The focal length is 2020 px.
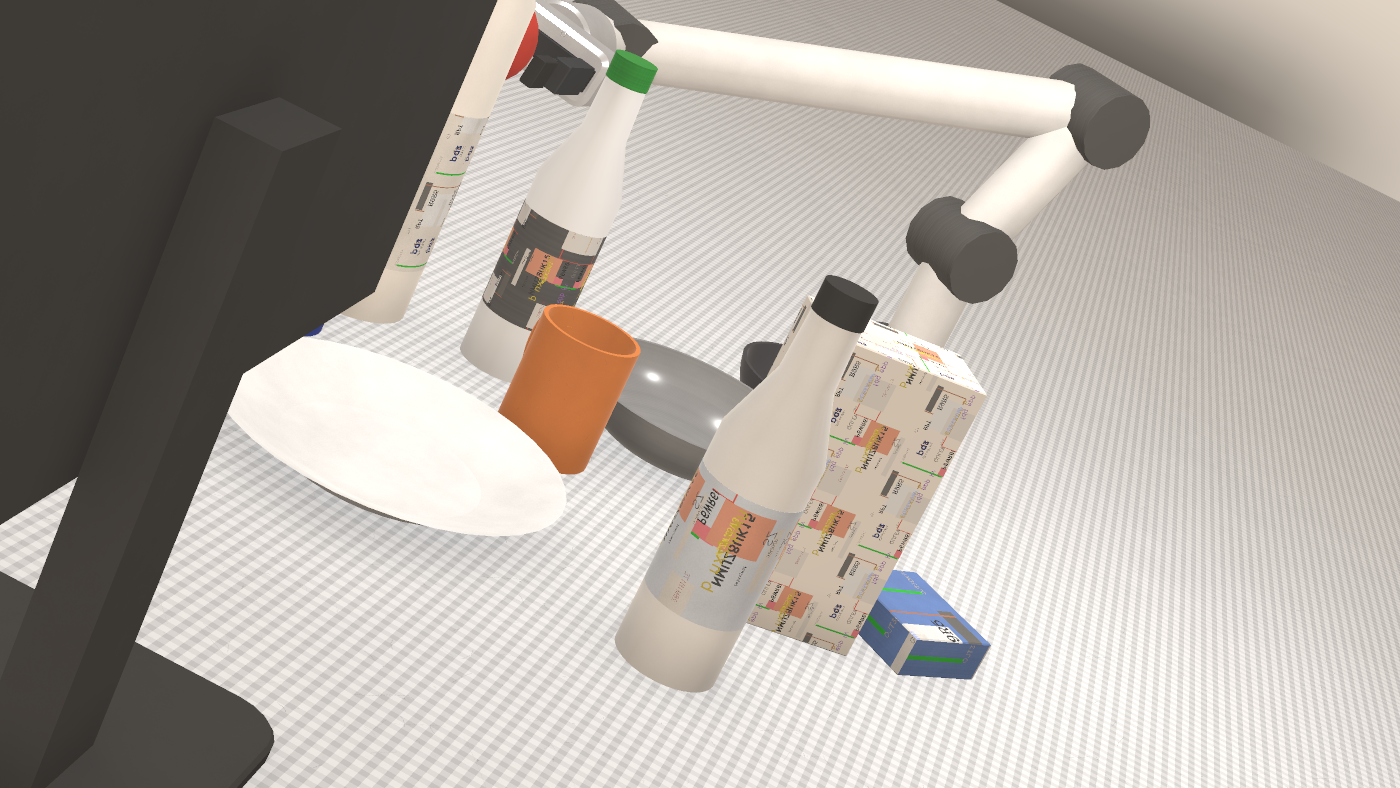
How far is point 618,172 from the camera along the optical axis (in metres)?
1.33

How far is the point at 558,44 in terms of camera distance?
152.7 cm

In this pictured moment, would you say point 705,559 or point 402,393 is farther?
point 402,393

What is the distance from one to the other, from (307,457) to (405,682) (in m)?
0.20

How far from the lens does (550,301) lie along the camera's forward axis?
1347 millimetres

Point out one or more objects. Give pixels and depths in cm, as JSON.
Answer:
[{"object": "plate", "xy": [397, 441], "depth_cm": 119.0}, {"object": "mug", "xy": [569, 383], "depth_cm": 123.8}]

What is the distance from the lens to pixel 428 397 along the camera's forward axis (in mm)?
1240

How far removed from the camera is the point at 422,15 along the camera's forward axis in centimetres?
83.8

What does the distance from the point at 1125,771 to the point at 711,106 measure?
1.43m

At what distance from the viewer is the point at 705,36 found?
5.553 feet

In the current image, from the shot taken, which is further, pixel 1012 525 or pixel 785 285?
pixel 785 285

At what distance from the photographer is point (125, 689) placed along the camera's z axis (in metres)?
0.83

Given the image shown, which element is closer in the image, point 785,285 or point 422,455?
point 422,455

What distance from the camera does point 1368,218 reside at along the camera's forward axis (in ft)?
15.50

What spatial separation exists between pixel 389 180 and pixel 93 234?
0.32 meters

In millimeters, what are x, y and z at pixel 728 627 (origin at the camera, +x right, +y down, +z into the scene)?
(15, 123, 1064)

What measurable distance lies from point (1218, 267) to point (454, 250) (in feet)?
6.05

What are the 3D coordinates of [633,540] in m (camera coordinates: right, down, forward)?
(-0.040, 0.089, 1.221)
